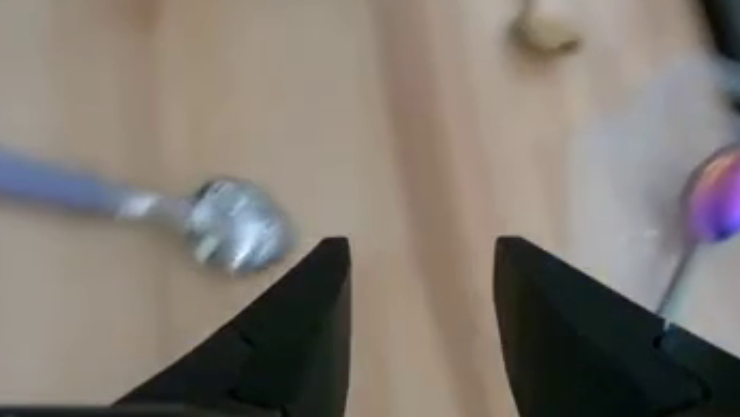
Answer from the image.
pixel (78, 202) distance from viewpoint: 25.6 cm
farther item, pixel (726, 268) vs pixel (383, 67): pixel (726, 268)
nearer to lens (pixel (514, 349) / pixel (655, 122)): pixel (514, 349)
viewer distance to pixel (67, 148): 26.6 cm
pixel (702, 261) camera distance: 41.5 cm
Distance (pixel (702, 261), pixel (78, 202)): 34.6 cm
